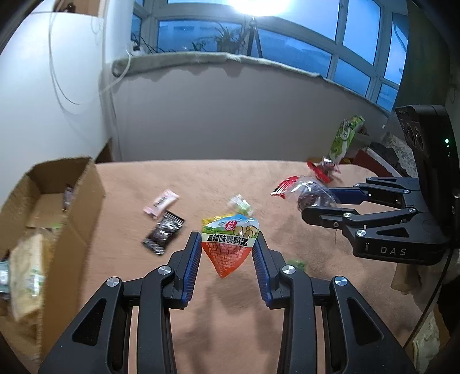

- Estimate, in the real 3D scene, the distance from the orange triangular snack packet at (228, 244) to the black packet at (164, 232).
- It's about 0.102 m.
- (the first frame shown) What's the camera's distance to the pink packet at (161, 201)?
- Its depth is about 0.221 m.
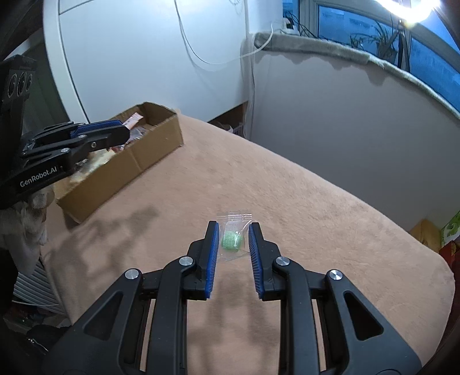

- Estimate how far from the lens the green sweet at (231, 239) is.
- Approximately 0.139 m.
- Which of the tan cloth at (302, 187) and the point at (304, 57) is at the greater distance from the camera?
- I'd go with the point at (304, 57).
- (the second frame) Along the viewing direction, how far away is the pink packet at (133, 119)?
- 0.152 m, roughly.
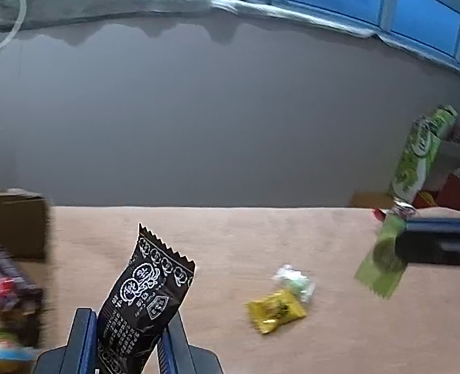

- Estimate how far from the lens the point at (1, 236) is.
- Roughly 0.253 m from the viewpoint.
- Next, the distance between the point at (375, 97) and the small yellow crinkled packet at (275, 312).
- Approximately 0.781 m.
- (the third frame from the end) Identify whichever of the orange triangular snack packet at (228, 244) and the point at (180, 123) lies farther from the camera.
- The point at (180, 123) is the farther one.
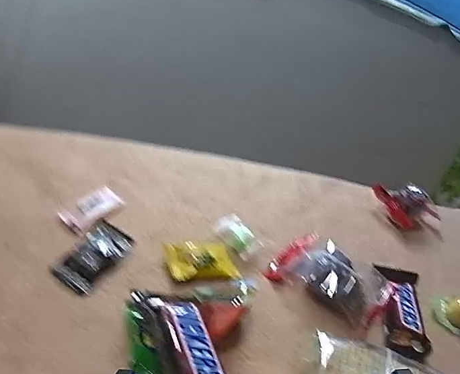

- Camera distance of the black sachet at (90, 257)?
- 0.237 m.
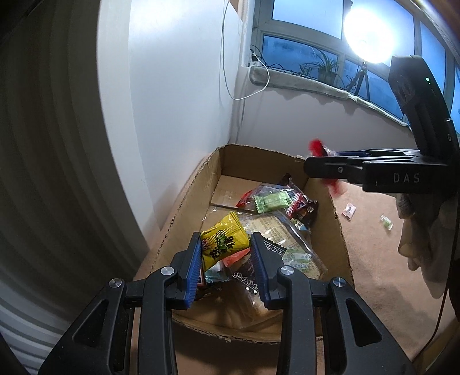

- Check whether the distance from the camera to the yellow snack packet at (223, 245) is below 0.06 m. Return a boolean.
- False
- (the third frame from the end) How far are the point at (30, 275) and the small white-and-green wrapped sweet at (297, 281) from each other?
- Around 0.220 m, point to point.
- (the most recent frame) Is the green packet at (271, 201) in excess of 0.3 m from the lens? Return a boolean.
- False
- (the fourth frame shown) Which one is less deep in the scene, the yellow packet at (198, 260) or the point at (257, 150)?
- The yellow packet at (198, 260) is closer to the camera.
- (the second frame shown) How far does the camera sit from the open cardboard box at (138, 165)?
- It's 0.261 m away.
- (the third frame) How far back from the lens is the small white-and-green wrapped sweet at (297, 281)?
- I'd say 0.312 m.
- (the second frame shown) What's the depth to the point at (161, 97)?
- I'd estimate 0.444 m.
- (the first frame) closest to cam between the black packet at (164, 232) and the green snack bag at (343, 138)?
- The black packet sits closer.
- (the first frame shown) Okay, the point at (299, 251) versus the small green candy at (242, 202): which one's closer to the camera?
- Should be the point at (299, 251).
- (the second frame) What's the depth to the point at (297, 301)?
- 0.051 m.
